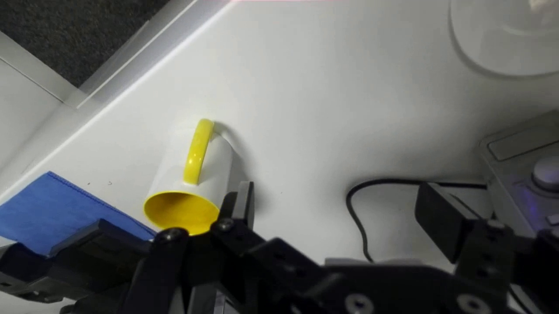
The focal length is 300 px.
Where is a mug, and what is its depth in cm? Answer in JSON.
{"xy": [189, 186], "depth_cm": 29.1}
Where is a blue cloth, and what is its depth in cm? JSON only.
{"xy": [53, 208], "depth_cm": 47.7}
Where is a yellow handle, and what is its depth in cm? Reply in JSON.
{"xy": [204, 129], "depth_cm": 31.0}
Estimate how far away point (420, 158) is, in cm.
38.3
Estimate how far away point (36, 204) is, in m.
0.470
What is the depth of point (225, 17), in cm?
26.8
